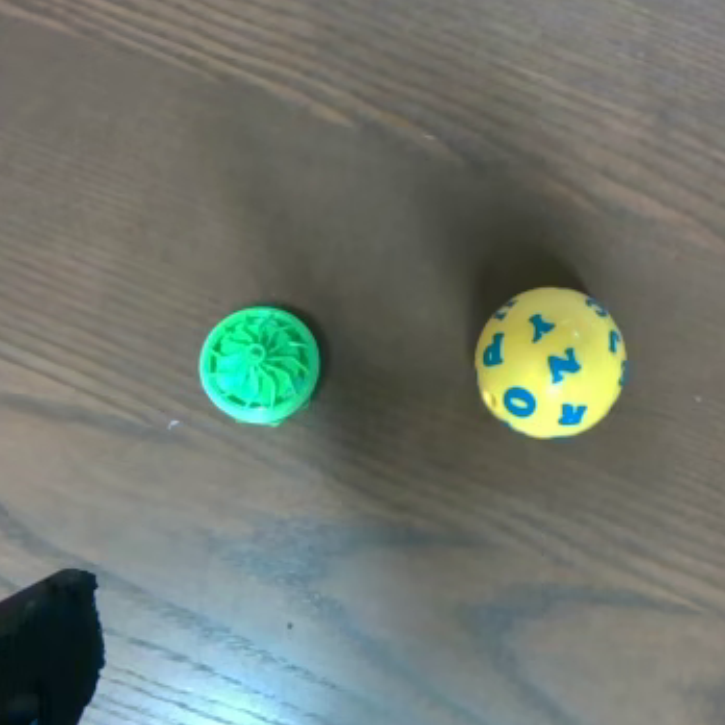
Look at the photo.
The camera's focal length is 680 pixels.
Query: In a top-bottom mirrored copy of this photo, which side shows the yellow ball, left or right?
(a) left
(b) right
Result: (b) right
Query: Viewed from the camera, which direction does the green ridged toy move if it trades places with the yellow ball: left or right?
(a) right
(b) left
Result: (a) right
